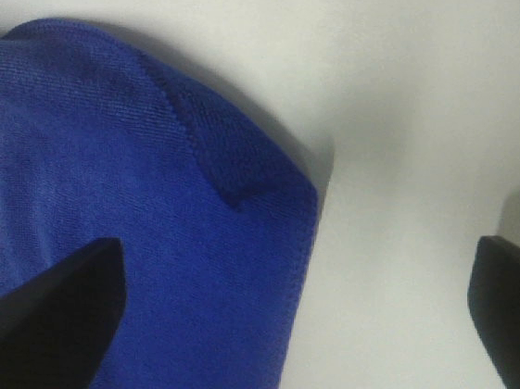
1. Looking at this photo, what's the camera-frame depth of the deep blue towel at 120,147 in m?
0.174 metres
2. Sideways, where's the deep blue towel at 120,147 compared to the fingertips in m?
Left: 0.065 metres
